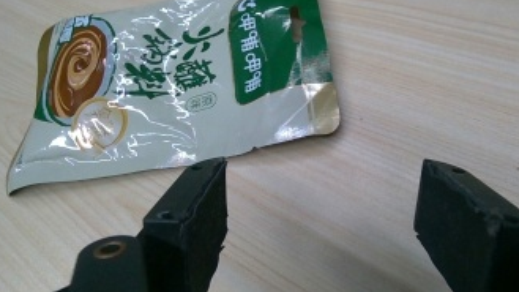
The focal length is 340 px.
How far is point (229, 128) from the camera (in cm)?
16.4
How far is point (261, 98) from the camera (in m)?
0.163
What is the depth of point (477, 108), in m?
0.147
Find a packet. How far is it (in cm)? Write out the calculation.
Position in the image: (183, 78)
Endpoints: (37, 101), (325, 44)
Size in pixels = sqrt((325 - 37)**2 + (101 - 44)**2) = 294 px
Real size ~ 15.6 cm
Depth = focal length * real size / size in pixels = 340 * 15.6 / 294 = 18.0 cm
